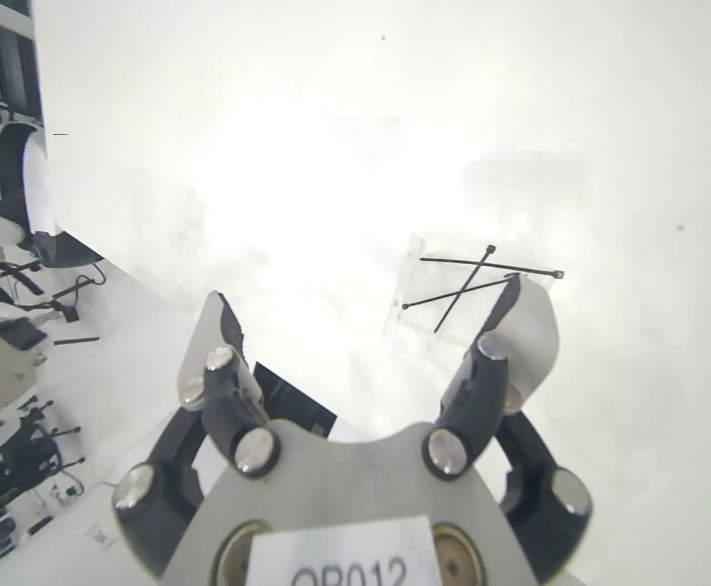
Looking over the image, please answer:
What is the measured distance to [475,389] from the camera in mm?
72

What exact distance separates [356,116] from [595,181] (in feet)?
0.618

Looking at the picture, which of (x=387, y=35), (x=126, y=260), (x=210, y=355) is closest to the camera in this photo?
(x=210, y=355)

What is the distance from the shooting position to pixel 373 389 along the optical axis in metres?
0.263

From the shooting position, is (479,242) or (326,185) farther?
(326,185)

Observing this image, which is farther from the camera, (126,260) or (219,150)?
(126,260)

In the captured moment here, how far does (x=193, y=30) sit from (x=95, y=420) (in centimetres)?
383.6

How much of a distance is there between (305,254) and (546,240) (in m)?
0.221

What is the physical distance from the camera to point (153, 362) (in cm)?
178.7

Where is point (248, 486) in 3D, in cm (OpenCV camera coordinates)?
(-2.8, 4.7, 5.5)

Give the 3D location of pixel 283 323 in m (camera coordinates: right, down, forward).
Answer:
(-0.110, 0.059, 0.302)

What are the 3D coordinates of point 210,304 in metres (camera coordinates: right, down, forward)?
(-0.069, 0.013, 0.104)

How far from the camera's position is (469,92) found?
0.183m

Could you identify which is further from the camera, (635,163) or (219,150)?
(219,150)

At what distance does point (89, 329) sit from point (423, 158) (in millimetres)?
3036

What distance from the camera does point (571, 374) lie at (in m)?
0.195

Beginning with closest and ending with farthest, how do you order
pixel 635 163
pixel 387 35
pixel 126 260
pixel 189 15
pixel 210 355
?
pixel 210 355, pixel 635 163, pixel 387 35, pixel 189 15, pixel 126 260

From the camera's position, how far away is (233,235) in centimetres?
30.3

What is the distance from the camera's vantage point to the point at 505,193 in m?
0.187

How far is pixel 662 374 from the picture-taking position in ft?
0.555

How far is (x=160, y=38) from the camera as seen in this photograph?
0.884 ft

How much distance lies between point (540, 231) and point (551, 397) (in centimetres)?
13.6

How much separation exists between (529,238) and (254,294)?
0.995ft
